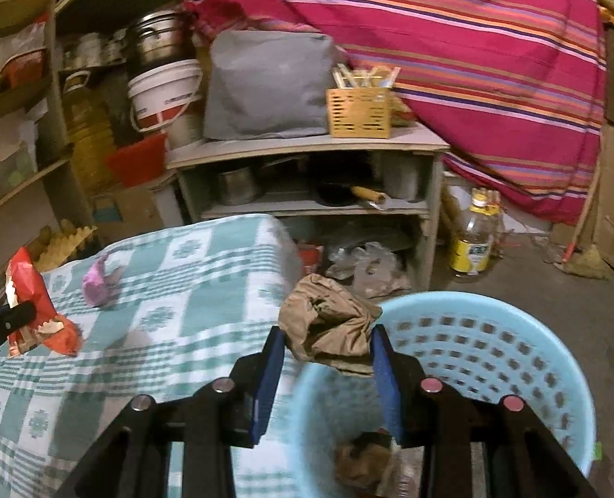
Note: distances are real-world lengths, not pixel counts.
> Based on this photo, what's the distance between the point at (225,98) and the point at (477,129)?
89.5cm.
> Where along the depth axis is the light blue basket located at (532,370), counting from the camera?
19.3cm.
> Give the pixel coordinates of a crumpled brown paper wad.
(327,329)
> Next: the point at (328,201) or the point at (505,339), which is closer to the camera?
The point at (505,339).
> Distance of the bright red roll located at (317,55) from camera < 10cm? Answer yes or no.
This photo doesn't show any bright red roll.
